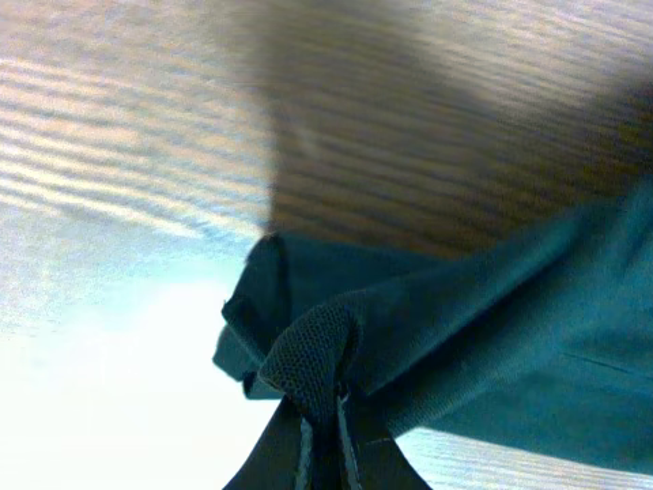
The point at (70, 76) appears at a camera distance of 0.242m.
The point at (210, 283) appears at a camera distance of 0.264m.
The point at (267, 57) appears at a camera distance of 0.254m.
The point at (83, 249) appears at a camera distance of 0.253m.
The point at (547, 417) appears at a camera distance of 0.293m.
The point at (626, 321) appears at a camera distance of 0.282m.
